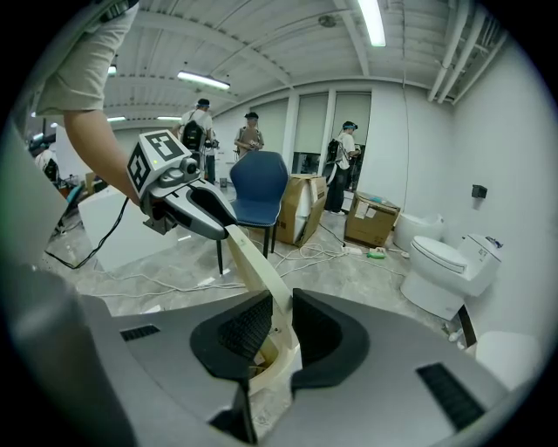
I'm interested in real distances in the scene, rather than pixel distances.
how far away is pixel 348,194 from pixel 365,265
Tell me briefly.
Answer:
Around 1.84 metres.
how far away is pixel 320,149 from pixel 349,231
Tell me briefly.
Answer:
Around 2.17 metres.
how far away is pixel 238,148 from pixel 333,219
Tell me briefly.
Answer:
Around 2.19 metres.
